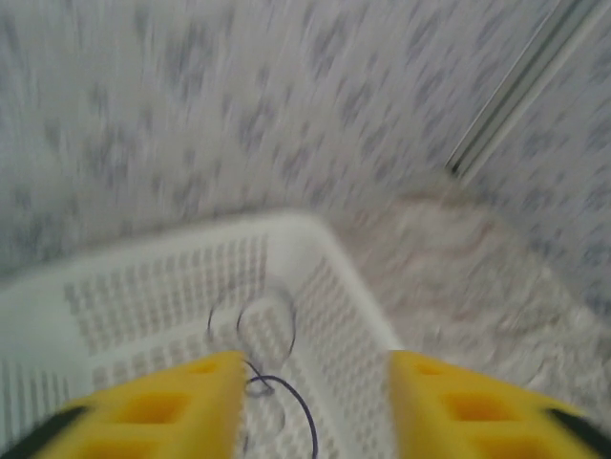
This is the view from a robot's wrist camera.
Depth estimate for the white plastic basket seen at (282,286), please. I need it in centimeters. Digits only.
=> 37.9
